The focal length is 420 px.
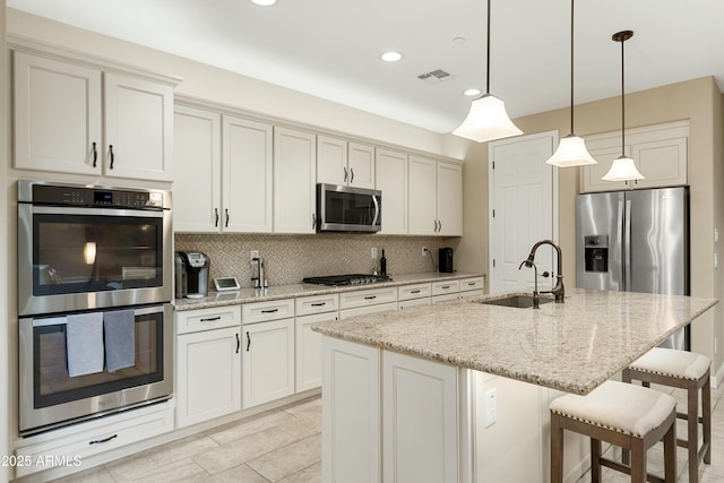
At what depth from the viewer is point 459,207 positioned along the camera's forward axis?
5.64 meters

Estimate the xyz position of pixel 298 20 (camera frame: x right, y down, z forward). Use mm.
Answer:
(-436, -1506, 2895)

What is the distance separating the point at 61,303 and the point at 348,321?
161cm

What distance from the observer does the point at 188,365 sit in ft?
9.39

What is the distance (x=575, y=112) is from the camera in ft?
15.1

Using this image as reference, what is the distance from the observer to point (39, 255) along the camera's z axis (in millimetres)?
2279

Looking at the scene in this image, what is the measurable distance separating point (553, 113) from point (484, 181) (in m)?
1.11

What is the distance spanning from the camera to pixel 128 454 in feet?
8.73

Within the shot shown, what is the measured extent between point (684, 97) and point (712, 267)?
5.14ft

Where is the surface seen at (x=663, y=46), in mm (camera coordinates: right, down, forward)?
(2305, -1488, 3242)

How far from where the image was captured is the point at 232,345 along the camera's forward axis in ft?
10.1

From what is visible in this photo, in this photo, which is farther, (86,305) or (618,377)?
(618,377)

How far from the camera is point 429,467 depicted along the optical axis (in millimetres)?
1608

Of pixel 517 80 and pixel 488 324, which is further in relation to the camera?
pixel 517 80

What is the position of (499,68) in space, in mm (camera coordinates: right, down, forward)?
(1191, -1500, 3674)

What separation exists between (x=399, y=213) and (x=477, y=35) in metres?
2.17

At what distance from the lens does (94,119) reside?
8.18 ft

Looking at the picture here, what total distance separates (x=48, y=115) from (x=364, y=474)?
2.49 meters

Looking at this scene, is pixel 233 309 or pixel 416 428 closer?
pixel 416 428

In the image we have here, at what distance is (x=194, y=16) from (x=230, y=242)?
1.74 meters

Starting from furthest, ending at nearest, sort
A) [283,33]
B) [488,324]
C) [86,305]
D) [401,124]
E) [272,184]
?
[401,124] → [272,184] → [283,33] → [86,305] → [488,324]

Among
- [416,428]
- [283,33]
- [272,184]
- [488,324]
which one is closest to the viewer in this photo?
[416,428]

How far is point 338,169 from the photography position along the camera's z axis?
13.7 ft
